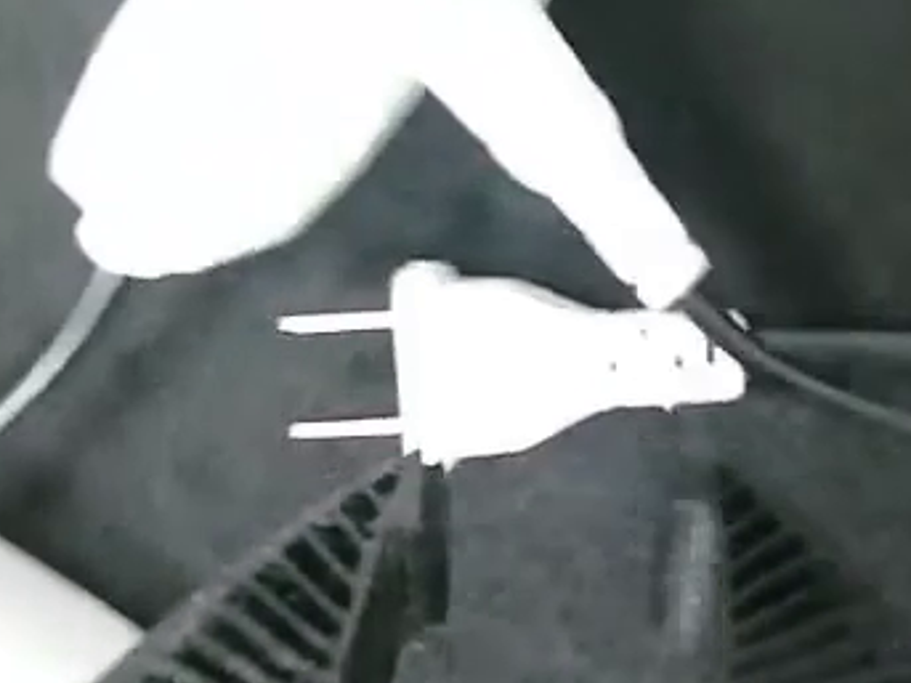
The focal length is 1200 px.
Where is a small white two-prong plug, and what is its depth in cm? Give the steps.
Pixel: (503, 365)
Opposite edges: (493, 456), (528, 281)
Span in the image = sqrt((528 - 493)**2 + (456 - 281)**2) = 178 px
Physical span ~ 2.1 cm
Distance from the camera = focal length * physical span / span in the image = 1200 * 2.1 / 178 = 14.2 cm
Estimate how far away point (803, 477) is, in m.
0.140
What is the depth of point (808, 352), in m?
0.136
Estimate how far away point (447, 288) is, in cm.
13.7
